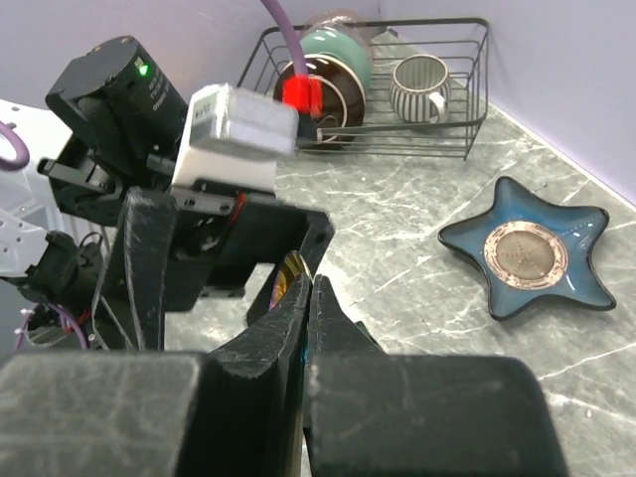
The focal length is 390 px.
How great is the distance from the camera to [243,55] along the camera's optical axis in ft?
2.58

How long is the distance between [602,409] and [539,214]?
25.3 cm

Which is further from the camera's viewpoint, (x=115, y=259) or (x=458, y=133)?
(x=458, y=133)

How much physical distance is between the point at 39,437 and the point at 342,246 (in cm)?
56.9

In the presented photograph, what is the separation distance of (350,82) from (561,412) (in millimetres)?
525

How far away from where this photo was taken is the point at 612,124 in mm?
524

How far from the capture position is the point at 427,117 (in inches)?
24.82

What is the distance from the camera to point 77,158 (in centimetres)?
28.2

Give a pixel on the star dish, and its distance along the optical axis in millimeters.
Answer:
(566,288), 489 millimeters

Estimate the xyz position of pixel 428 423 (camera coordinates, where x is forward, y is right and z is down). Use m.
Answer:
(0.030, 0.008, 0.015)

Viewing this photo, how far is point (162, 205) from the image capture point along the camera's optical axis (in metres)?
0.18

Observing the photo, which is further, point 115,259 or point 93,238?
point 93,238

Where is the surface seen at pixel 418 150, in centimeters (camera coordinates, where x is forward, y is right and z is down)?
(67.0, 16.0, -14.7)

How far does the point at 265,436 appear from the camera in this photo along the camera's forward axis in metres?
0.06

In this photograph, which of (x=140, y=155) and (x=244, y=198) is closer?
(x=244, y=198)

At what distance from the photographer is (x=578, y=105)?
55.6 cm

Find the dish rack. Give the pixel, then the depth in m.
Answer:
[467, 139], 0.656 m

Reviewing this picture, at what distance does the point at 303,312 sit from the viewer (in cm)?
10.4

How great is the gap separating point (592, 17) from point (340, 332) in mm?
586
